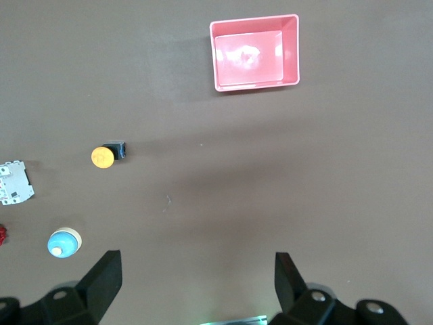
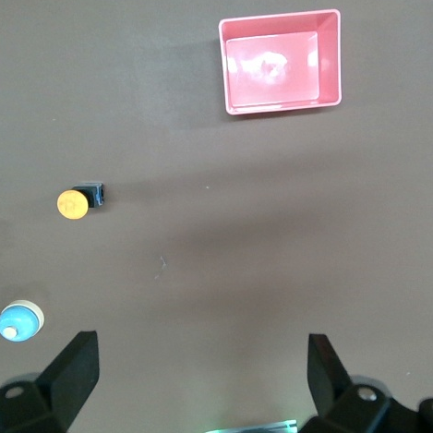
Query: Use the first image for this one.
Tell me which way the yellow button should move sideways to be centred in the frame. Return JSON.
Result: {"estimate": "right"}
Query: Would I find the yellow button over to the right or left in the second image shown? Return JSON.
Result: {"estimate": "left"}
